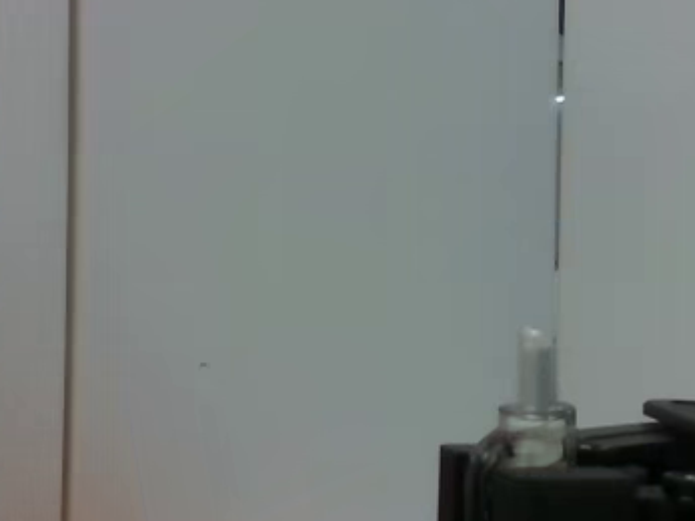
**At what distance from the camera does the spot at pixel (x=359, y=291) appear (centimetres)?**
61.9 centimetres from the camera.

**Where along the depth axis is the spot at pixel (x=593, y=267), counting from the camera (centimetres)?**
I'd say 77.1 centimetres.

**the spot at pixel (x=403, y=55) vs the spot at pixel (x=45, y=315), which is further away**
The spot at pixel (x=403, y=55), by depth.

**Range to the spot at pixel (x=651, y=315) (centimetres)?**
Roughly 75.6 centimetres.

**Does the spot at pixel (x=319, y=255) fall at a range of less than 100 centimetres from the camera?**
yes

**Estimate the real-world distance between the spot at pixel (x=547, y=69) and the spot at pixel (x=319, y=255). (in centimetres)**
About 25.3 centimetres apart.

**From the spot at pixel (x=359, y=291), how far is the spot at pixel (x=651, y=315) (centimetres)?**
Close to 22.4 centimetres.

